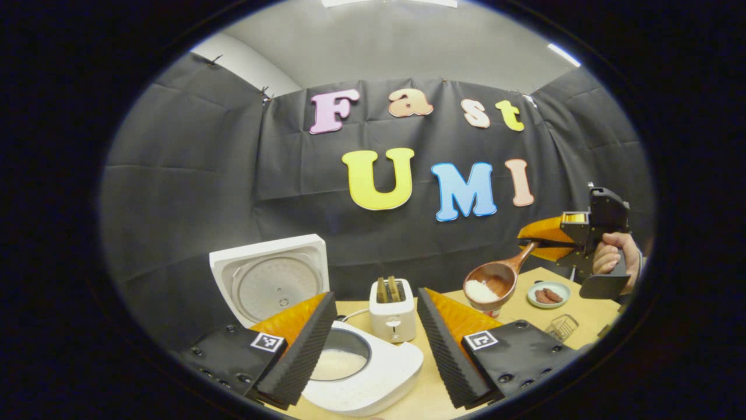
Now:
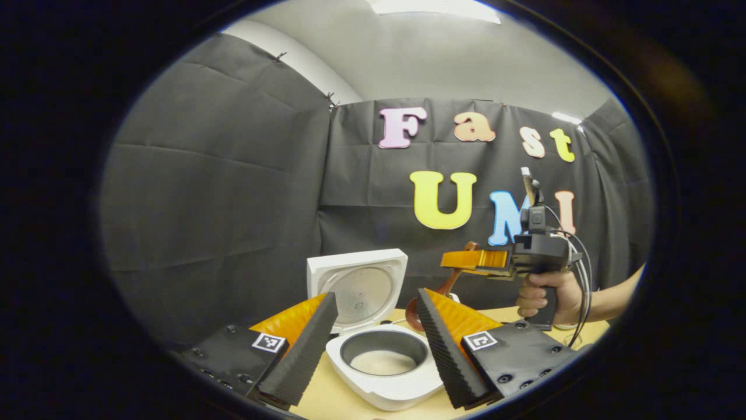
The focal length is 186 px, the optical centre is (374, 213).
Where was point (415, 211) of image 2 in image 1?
[351, 194]
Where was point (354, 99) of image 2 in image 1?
[289, 90]
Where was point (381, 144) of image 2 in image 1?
[312, 130]
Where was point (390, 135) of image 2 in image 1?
[321, 119]
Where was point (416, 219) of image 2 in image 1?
[353, 201]
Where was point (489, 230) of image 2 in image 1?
[435, 205]
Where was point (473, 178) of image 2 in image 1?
[410, 153]
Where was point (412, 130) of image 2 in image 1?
[344, 112]
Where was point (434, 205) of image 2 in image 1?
[370, 184]
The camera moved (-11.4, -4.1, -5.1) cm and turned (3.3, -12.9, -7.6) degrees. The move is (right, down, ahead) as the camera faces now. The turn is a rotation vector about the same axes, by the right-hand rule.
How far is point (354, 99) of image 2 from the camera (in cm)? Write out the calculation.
In image 1: (289, 90)
Lens distortion: too large to triangulate
Estimated depth ~ 213.3 cm
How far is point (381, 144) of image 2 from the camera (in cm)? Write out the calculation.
In image 1: (312, 130)
Lens distortion: too large to triangulate
Estimated depth ~ 104.8 cm
